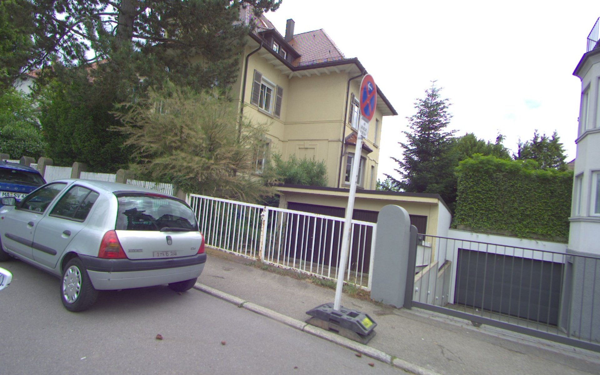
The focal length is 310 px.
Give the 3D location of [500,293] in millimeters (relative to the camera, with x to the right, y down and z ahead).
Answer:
(8541, 4019, 13201)

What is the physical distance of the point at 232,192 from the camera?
365 inches

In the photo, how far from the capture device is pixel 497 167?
549 inches

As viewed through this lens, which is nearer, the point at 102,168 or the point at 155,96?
the point at 155,96

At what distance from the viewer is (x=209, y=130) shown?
886 cm

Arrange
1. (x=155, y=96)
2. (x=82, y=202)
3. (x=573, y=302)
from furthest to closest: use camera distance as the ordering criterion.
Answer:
(x=573, y=302) → (x=155, y=96) → (x=82, y=202)

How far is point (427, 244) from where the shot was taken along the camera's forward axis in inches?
358

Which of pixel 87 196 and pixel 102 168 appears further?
pixel 102 168

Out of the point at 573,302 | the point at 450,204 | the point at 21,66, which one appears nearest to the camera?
the point at 573,302

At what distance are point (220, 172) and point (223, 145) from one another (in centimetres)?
71

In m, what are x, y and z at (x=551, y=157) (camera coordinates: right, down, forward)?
(17.05, -2.52, 21.03)

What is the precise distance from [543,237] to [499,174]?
9.73ft

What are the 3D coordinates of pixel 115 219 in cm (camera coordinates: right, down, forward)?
(-207, 25, 342)

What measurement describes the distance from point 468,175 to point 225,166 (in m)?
11.3

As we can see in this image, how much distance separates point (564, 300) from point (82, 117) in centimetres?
1802

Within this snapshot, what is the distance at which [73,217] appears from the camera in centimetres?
379

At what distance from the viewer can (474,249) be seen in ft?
44.6

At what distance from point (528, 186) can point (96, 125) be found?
17.0 m

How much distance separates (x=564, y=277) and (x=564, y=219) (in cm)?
221

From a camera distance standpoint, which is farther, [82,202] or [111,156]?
[111,156]

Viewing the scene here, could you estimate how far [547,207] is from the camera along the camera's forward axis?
1274cm

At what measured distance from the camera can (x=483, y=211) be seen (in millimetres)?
13749

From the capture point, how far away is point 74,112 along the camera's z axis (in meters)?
10.1
